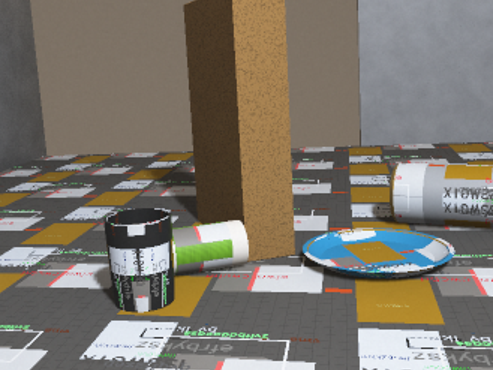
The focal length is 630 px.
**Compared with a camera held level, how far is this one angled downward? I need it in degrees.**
12 deg

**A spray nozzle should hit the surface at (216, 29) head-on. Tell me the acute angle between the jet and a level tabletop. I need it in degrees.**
0 deg

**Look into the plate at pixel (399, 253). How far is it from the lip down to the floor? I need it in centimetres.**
1 centimetre

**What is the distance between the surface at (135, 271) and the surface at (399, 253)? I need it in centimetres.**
26 centimetres

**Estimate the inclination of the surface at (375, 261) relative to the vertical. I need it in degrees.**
89 deg

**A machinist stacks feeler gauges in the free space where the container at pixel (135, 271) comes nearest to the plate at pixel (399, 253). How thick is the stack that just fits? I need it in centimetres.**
13 centimetres

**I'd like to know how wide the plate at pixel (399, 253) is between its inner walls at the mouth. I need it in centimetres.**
13 centimetres

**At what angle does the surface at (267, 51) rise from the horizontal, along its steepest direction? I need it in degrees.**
90 deg

